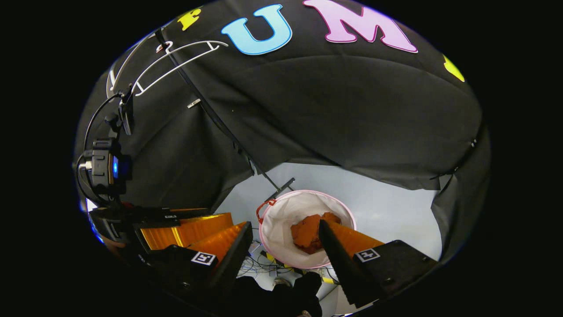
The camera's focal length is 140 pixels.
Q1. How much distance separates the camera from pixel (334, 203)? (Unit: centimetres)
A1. 48.7 centimetres.

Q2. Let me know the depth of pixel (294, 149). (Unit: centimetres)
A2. 97.4 centimetres.

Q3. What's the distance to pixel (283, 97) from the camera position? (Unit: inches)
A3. 23.3 inches.

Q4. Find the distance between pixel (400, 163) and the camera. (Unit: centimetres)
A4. 60.8 centimetres.

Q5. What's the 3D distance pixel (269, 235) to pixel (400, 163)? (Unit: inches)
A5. 33.1 inches.

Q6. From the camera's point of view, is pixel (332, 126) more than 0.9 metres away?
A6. No.

